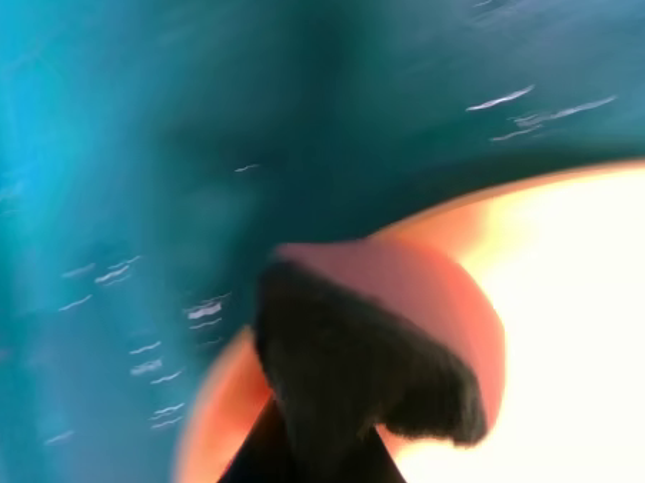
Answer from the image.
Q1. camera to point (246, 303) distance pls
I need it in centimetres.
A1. Depth: 11.9 cm.

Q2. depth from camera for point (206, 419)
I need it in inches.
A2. It's roughly 5.3 in from the lens.

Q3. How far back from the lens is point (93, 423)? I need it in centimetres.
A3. Looks like 14.3 cm.

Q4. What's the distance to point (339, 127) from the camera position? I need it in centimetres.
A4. 10.0 cm, roughly.

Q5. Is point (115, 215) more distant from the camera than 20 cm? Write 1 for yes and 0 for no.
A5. 0

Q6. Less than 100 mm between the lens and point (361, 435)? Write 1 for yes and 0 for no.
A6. 1

